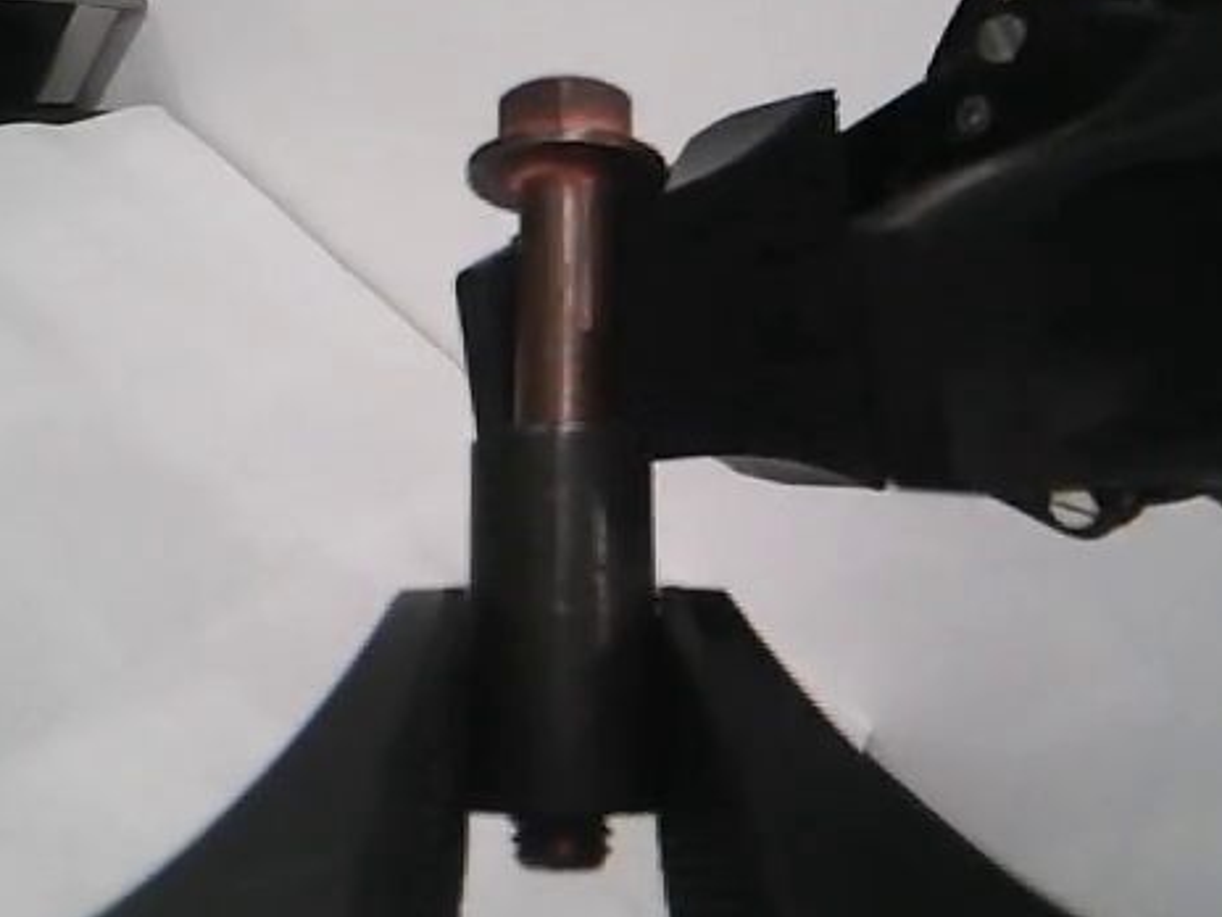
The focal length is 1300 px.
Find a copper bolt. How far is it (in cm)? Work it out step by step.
Pixel: (562, 154)
Edge pixels: (567, 77), (567, 425)
Span in pixels = 425 - 77 = 348 px
Actual span ≈ 3.5 cm
Depth = focal length · actual span / span in pixels = 1300 · 3.5 / 348 = 13.1 cm
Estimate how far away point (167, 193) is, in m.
0.736
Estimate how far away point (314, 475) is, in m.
0.613
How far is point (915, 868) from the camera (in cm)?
7.3
